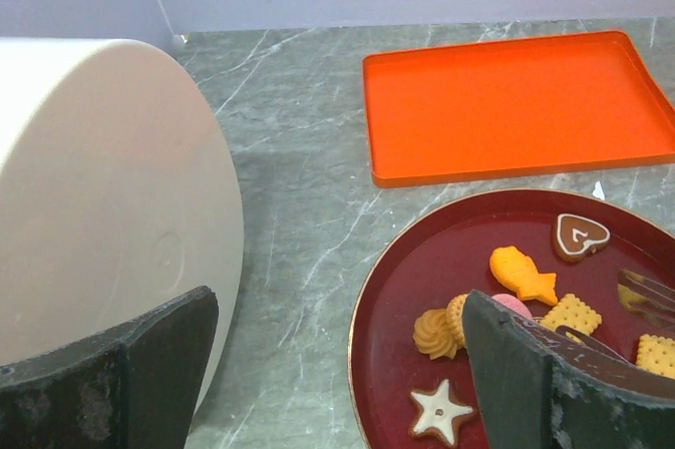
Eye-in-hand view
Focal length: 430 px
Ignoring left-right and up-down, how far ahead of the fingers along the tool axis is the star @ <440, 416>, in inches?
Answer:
0.7in
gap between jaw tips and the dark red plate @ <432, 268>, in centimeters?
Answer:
24.6cm
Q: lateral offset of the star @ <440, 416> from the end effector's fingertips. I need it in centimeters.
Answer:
6.6cm to the right
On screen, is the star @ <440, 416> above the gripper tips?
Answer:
no
